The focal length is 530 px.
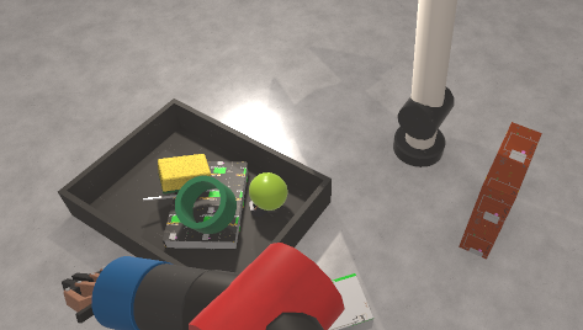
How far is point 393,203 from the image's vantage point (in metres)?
1.055

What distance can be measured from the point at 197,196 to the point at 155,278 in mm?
485

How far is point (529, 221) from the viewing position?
101.2cm

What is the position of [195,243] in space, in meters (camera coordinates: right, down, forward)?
(-0.173, 0.144, 0.993)

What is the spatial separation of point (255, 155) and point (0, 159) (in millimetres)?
533

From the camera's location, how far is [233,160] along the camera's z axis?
114.2 centimetres

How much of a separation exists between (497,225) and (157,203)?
2.125 ft

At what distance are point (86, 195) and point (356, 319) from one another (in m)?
0.572

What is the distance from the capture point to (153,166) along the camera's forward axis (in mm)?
1140

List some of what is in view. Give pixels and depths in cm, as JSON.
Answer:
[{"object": "sponge", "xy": [180, 171], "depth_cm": 102.4}, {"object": "box", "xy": [499, 190], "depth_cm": 82.2}]

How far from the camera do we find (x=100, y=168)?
1.063 m

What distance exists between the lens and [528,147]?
2.878 feet

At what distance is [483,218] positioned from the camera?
88.8cm

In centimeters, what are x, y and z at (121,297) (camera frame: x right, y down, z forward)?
(-16.6, 13.1, 54.2)

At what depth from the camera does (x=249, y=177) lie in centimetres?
111.0
